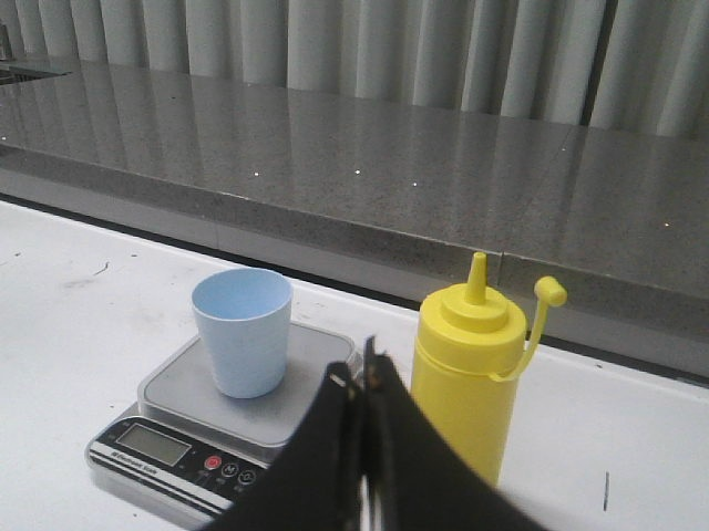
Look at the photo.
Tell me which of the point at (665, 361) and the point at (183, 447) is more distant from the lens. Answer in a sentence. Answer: Measured from the camera, the farther of the point at (665, 361) and the point at (183, 447) is the point at (665, 361).
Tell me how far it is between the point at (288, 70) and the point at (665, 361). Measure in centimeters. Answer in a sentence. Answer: Between the point at (288, 70) and the point at (665, 361), the distance is 101.5 cm.
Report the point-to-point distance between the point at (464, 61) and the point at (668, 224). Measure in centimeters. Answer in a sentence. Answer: From the point at (464, 61) to the point at (668, 224) it is 62.5 cm.
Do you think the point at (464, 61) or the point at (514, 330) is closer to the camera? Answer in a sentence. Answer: Weighing the point at (464, 61) against the point at (514, 330) for camera distance, the nearer is the point at (514, 330).
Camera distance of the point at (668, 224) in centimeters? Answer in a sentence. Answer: Along the camera's viewing axis, the point at (668, 224) is 61.7 cm out.
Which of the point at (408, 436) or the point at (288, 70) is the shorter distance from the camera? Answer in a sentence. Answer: Comparing the point at (408, 436) with the point at (288, 70), the nearer to the camera is the point at (408, 436).
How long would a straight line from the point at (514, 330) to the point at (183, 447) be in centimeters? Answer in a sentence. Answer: The point at (514, 330) and the point at (183, 447) sit about 25.6 cm from each other.
